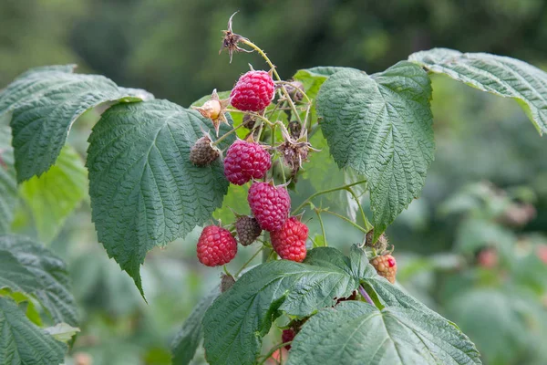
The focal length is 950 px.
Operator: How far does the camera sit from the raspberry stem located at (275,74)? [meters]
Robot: ~0.407 metres
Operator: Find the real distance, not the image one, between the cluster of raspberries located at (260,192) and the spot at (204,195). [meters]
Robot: ~0.023 metres
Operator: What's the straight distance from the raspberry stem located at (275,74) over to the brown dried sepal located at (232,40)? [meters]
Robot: ~0.024 metres
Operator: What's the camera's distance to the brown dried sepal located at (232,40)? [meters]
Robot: ~0.409 metres
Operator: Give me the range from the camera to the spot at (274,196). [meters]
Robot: ~0.396 metres
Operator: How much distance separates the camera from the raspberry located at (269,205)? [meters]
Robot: ~0.394 metres
